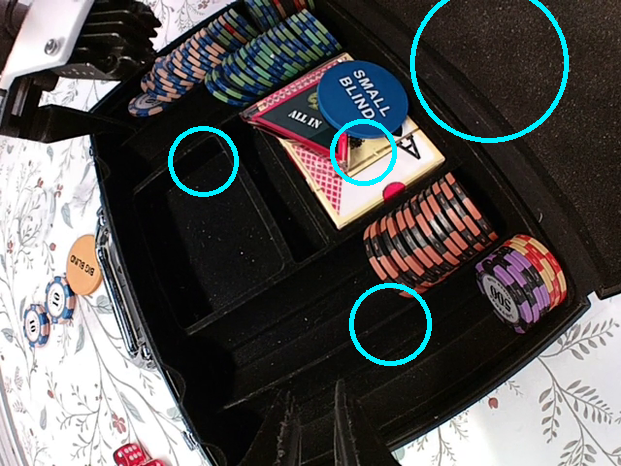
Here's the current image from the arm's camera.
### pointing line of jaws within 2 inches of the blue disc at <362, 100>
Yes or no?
No

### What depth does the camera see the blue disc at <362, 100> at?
About 6.2 inches from the camera.

